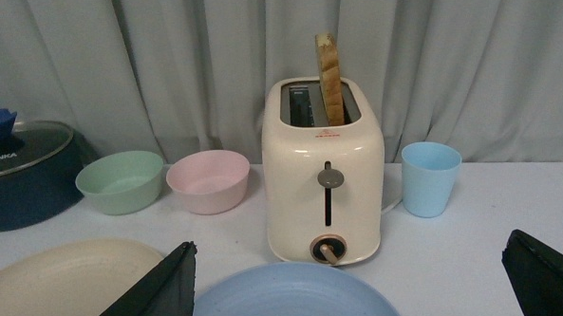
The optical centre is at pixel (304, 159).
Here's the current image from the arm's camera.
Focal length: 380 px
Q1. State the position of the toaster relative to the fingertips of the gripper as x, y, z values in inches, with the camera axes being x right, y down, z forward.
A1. [0.4, -0.5, 9.9]

